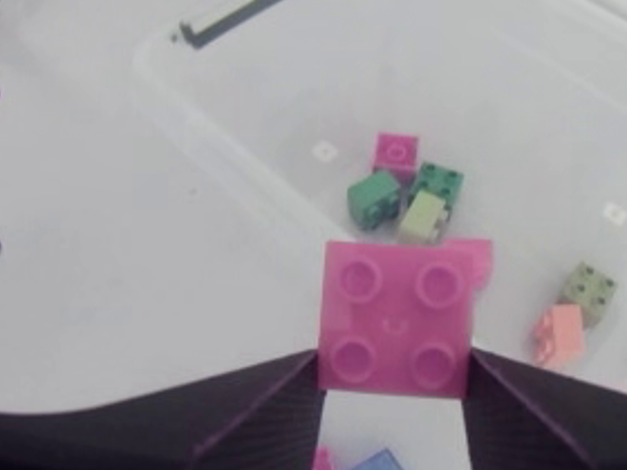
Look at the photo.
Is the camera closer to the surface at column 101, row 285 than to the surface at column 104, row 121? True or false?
True.
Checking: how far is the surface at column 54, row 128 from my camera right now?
It's about 46.0 centimetres away.
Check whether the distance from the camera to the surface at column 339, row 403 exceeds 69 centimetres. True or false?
False.
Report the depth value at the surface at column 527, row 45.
24.6 centimetres.
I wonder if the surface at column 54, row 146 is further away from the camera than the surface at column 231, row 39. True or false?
True.
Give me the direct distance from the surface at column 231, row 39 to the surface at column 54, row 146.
The distance is about 28.4 centimetres.
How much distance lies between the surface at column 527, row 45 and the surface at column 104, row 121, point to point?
That's roughly 37.9 centimetres.
